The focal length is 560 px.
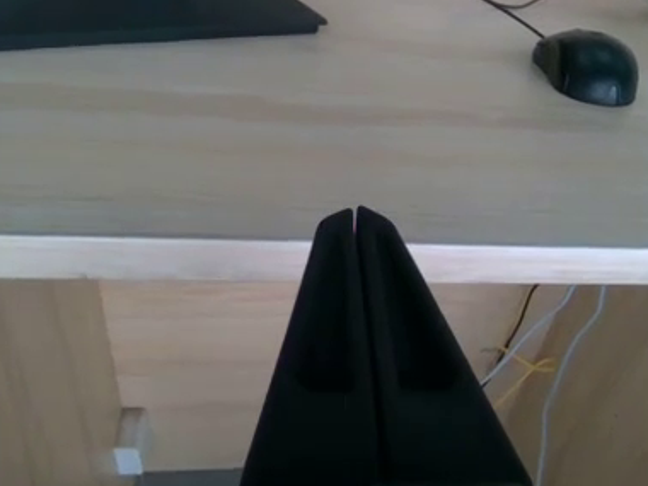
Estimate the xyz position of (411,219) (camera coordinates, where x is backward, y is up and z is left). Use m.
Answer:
(-0.232, 0.009, -0.035)

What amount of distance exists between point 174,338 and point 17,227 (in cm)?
66.6

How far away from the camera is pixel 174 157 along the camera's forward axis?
0.857 ft

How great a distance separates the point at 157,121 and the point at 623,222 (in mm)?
232

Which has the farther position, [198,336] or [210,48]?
[198,336]

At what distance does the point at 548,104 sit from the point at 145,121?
0.802 feet

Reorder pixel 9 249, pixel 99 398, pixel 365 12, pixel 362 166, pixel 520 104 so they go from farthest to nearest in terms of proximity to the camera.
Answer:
pixel 99 398
pixel 365 12
pixel 520 104
pixel 362 166
pixel 9 249

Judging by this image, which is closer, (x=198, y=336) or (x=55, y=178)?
(x=55, y=178)

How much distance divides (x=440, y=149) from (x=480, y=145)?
24 mm

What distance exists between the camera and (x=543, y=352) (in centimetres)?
98.7

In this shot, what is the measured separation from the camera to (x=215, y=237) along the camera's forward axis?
0.216 metres

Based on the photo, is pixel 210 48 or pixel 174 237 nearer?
pixel 174 237

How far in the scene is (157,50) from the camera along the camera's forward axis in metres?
0.366

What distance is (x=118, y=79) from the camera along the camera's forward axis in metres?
0.325

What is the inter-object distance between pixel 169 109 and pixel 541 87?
0.244 meters

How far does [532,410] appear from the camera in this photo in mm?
1019

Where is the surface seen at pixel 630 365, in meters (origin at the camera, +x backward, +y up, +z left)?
(-0.789, -0.174, -0.429)

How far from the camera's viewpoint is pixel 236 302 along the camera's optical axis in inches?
32.18

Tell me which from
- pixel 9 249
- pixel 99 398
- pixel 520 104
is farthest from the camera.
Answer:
pixel 99 398

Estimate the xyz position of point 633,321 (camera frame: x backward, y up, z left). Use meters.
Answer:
(-0.782, -0.110, -0.429)

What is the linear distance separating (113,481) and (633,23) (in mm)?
900

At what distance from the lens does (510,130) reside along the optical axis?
0.317 metres

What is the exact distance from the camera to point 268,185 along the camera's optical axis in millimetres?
250
